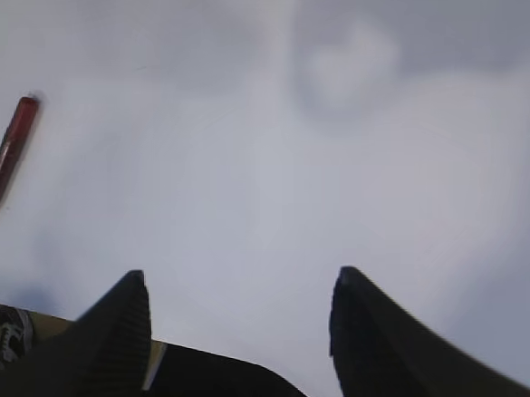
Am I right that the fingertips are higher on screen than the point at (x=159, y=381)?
Yep
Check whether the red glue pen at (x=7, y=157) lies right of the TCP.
Nope
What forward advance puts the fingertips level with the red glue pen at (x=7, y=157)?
23.1 cm
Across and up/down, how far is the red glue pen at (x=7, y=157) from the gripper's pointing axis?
Left by 17.4 cm and down by 4.9 cm
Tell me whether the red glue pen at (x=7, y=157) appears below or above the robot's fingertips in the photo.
Above
